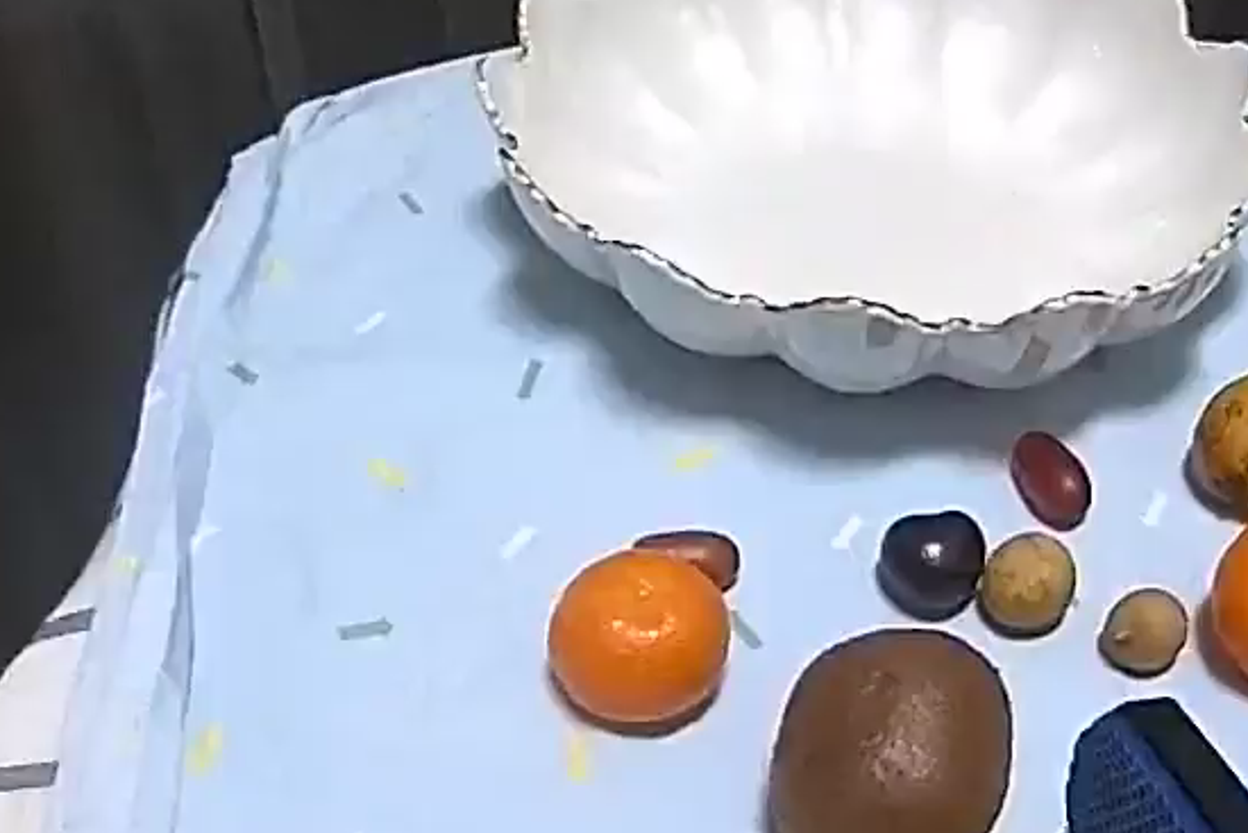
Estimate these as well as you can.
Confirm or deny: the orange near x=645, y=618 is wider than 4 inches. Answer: No
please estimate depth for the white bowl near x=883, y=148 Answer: 543 millimetres
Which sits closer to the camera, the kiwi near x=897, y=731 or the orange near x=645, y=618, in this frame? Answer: The kiwi
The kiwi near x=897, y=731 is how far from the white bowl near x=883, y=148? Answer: 310 millimetres
